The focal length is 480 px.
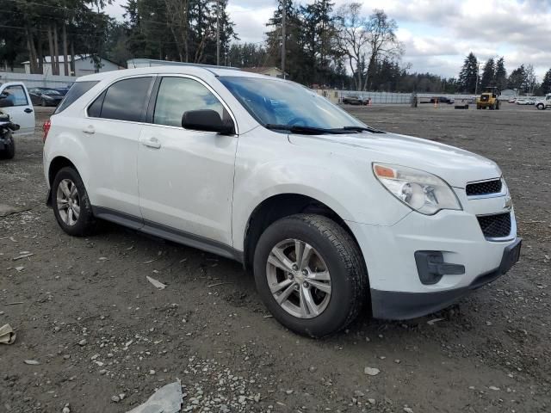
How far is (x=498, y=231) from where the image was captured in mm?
3059

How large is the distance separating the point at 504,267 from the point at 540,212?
163 inches

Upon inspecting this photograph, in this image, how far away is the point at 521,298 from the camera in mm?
3973

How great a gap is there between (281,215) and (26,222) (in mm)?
3924

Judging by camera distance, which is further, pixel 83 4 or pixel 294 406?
pixel 83 4

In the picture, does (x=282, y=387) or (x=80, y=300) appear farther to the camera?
(x=80, y=300)

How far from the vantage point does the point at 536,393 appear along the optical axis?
271cm

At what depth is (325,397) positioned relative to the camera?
2.67m

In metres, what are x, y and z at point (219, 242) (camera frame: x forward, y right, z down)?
(3.70, -0.43, 0.28)

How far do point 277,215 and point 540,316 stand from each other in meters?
2.17

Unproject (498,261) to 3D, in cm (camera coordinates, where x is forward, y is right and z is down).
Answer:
(297, 138, 35)

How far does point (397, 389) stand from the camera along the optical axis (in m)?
2.75

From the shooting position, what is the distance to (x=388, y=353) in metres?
3.14

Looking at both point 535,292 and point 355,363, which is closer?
point 355,363

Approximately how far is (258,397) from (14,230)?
421cm

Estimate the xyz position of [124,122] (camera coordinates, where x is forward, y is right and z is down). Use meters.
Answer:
(4.47, -1.41, -0.79)

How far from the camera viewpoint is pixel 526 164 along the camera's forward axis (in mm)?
10930

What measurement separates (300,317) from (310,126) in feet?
5.18

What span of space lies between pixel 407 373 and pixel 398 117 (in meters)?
31.3

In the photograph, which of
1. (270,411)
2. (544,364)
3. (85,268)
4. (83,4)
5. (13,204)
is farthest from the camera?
(83,4)

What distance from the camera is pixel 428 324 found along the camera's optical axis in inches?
139

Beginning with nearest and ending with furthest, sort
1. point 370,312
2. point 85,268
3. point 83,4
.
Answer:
1. point 370,312
2. point 85,268
3. point 83,4

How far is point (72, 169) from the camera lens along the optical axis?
16.6 ft
